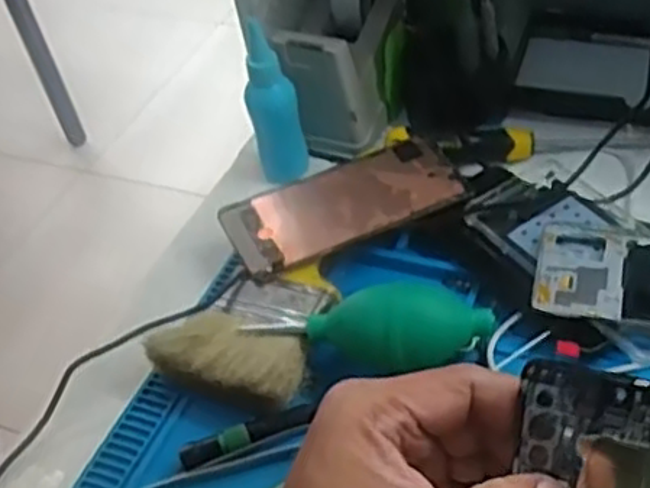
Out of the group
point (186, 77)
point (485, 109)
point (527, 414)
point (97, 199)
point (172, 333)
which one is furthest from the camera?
point (186, 77)

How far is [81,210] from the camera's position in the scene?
5.699 ft

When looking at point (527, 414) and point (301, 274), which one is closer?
point (527, 414)

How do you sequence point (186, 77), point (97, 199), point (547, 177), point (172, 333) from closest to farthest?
point (172, 333), point (547, 177), point (97, 199), point (186, 77)

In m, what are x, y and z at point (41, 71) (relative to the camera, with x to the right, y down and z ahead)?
(-0.562, -0.340, 1.832)

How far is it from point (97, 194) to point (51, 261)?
155 mm

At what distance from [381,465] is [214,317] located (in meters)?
0.252

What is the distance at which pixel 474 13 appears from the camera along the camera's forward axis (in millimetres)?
594

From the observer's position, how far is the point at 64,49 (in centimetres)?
205.9

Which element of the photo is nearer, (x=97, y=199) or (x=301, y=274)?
(x=301, y=274)

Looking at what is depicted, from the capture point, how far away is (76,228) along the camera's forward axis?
68.31 inches

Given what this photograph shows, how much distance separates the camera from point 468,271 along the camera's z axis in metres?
0.541

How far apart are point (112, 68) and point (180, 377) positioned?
5.825ft

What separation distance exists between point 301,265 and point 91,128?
1.591 metres

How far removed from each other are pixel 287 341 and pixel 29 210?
157.9cm

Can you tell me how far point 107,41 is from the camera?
2161 mm

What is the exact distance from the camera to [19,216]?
1.935m

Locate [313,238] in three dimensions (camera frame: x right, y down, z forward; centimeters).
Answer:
(-0.7, -0.3, 55.7)

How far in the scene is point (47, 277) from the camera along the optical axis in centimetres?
171.0

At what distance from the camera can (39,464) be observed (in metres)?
0.506

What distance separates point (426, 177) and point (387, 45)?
11.9 cm

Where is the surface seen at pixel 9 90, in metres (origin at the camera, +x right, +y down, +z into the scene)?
(-0.626, -0.303, 1.839)
